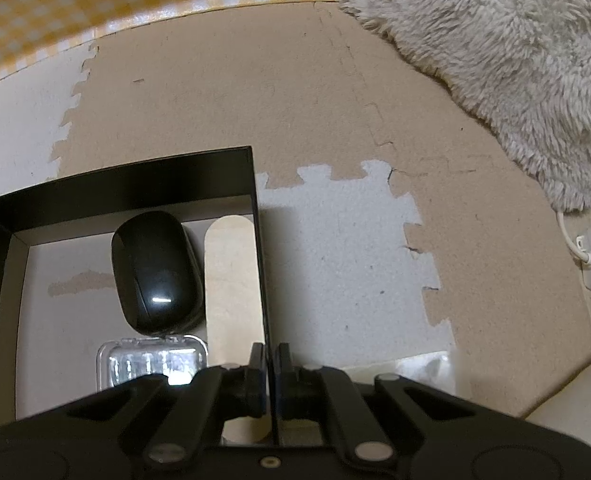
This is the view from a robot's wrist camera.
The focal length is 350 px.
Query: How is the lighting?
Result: The scene is lit by soft, fairly even light, with small reflections on shiny surfaces.
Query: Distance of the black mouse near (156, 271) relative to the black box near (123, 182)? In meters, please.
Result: 0.057 meters.
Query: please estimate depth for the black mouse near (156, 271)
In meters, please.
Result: 0.188 meters.
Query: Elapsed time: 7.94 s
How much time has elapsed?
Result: 7.94 s
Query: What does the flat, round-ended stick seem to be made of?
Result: Light wood
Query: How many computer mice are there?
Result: One
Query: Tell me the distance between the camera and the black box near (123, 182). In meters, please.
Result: 0.188 meters.
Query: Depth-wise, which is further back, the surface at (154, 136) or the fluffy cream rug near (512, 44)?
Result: The surface at (154, 136).
